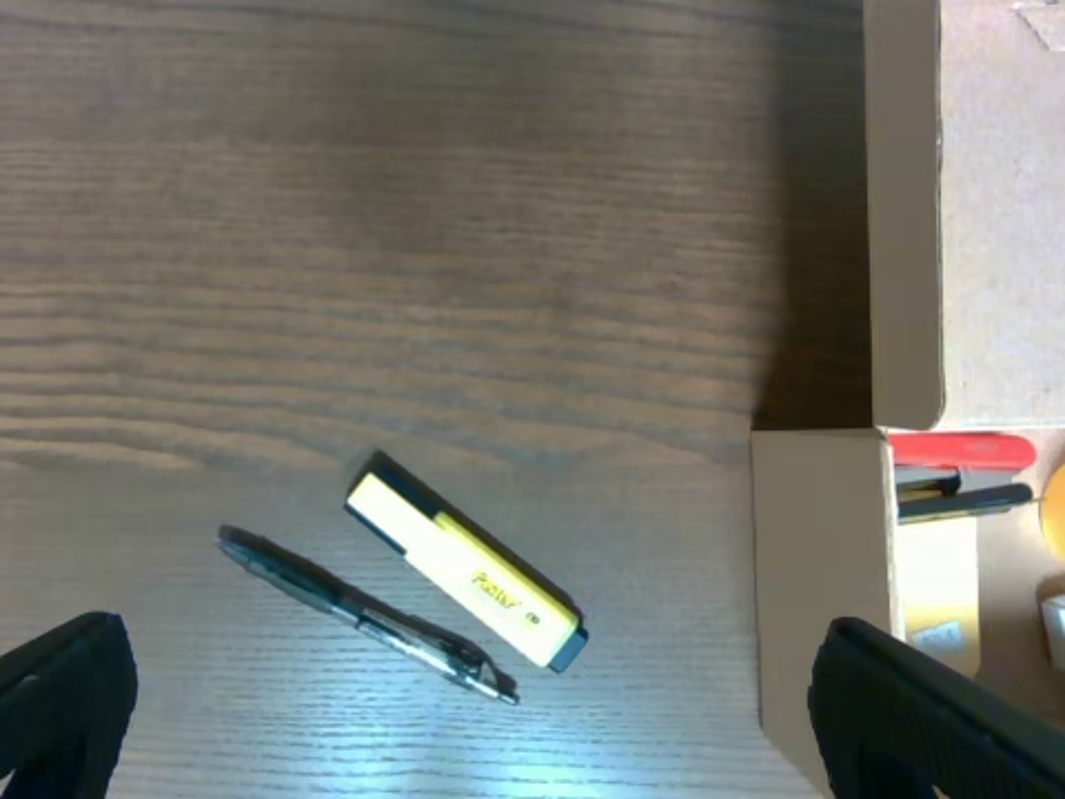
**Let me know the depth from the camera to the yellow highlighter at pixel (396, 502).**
roughly 29.8 cm

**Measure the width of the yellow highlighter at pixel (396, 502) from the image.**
roughly 2.6 cm

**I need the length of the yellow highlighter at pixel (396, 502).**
roughly 11.7 cm

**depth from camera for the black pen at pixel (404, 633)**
roughly 30.5 cm

